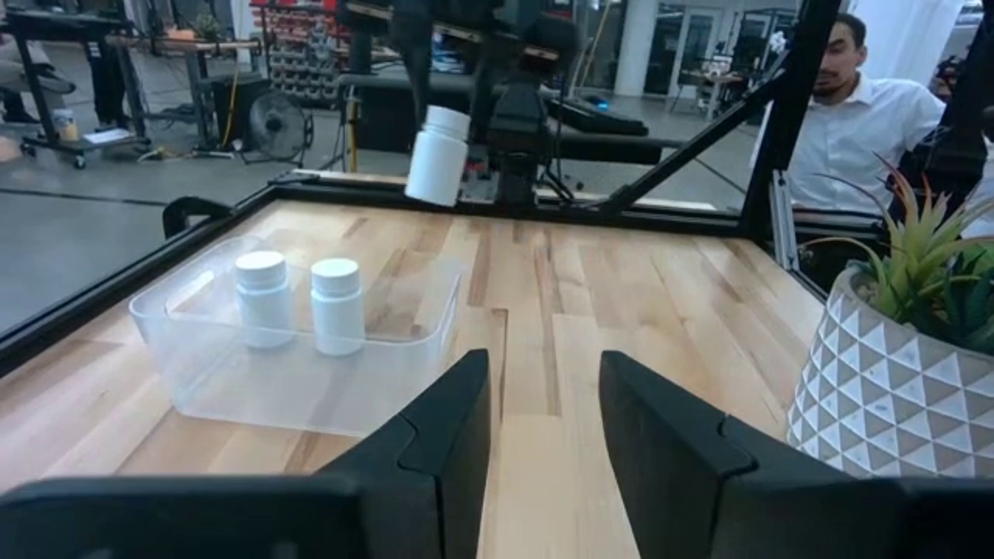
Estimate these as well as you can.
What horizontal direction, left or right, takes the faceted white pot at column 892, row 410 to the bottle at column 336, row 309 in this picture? Left.
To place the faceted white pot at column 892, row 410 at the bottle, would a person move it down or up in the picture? Up.
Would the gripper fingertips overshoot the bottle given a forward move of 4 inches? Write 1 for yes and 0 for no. 0
